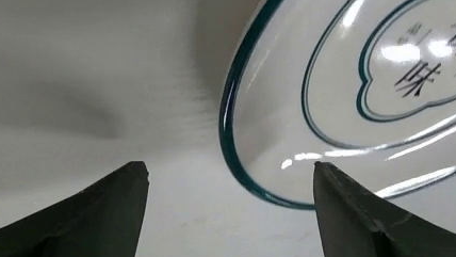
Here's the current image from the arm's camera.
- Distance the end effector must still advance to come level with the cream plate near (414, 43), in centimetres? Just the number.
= 3.7
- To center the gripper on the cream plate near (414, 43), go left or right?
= right
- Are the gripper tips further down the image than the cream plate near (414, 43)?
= yes
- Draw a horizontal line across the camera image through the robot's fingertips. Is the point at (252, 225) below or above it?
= below
